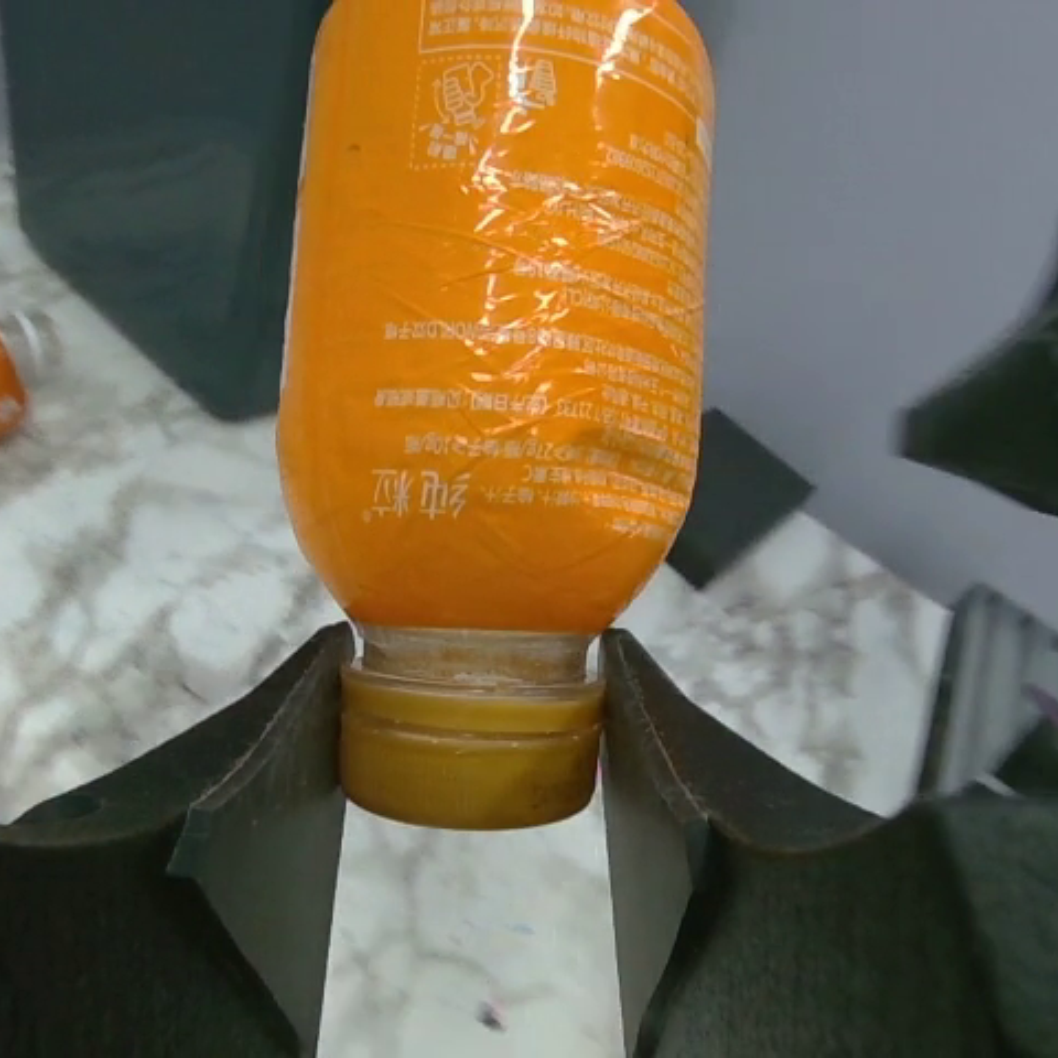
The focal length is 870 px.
[request] Please estimate how far the lid at 437,754 lies from the bottle at 492,402.
[reply] ~47 millimetres
[request] What would a ruler say the lid at 437,754 is, lengthwise?
[reply] ~36 millimetres
[request] What's the distance from my viewpoint to the bottle at 492,402?
[reply] ~108 millimetres
[request] Give me the depth of the lid at 437,754.
[reply] ~114 millimetres
[request] Set the gripper width for the lid at 437,754: how wide is it?
[reply] ~18 millimetres
